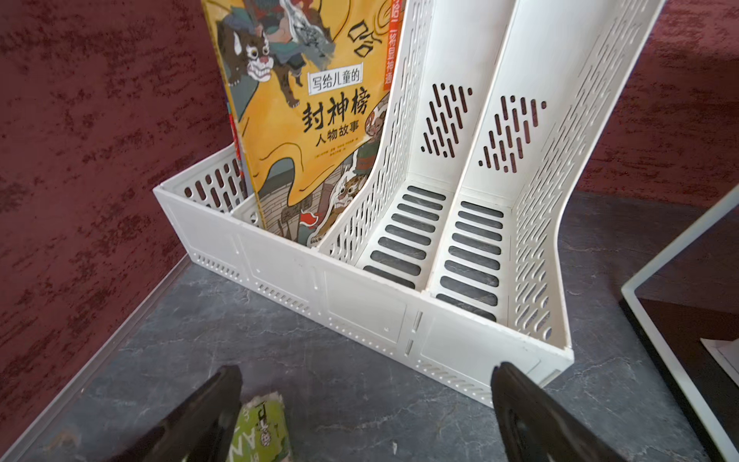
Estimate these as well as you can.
The three-part move needed to put the fingertips on the green paperback near (263, 427) is 6.4 cm to the left, 8.7 cm down and 2.9 cm forward.
The axial distance from the jaws to the white perforated file rack near (399, 300) is 6.9 cm.
To line up with the white perforated file rack near (399, 300), the gripper must shift right.
